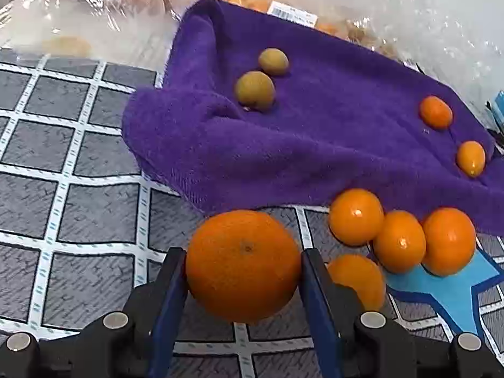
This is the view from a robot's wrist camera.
What's the z-distance of the yellowish fruit at 255,92 from the camera?
219 mm

How wide does the hand have to open to take the large orange at 243,259?
38 mm

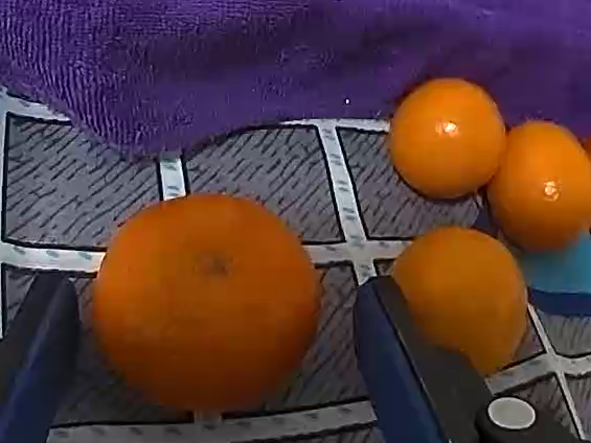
What's the z-distance of the small round orange fruit at 444,129 from the camera?
146 mm

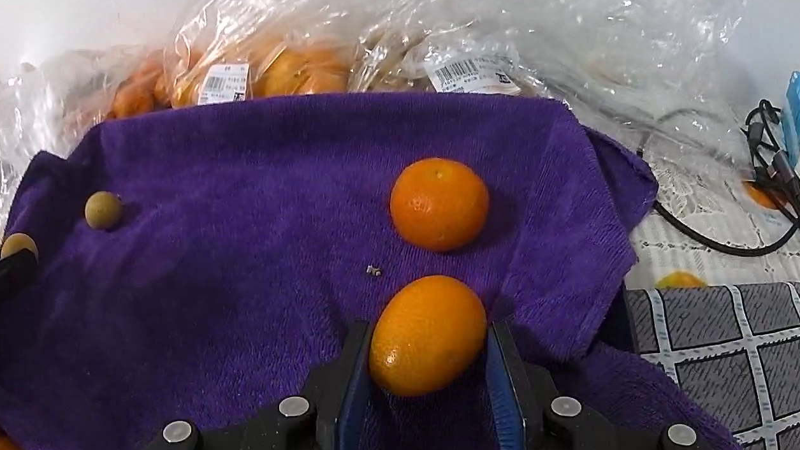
What's the z-distance of the small orange at 430,332 from the camera?
103 mm

